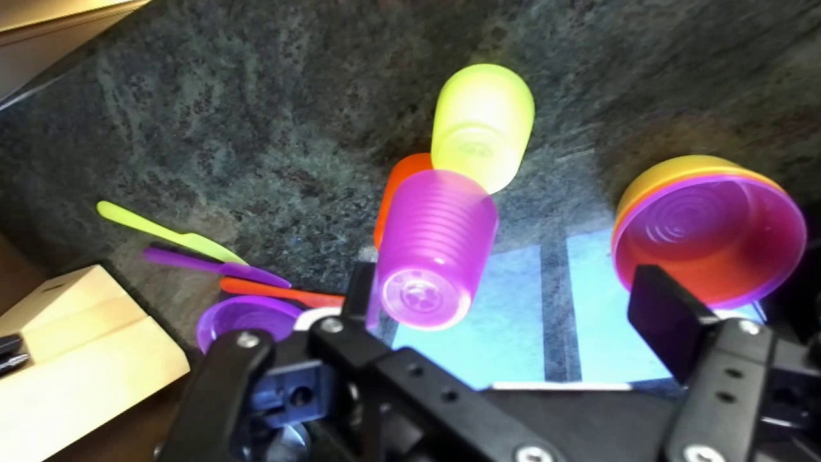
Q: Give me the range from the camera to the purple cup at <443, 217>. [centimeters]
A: 27.2 centimeters.
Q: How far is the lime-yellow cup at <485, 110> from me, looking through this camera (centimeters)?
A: 29.9 centimeters.
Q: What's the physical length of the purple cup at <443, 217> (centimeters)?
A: 9.9 centimeters.
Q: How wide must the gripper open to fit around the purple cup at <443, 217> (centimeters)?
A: 6.2 centimeters.
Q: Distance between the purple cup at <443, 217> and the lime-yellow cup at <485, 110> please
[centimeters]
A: 7.9 centimeters.
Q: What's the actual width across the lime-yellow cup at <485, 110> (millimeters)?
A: 69 millimeters.
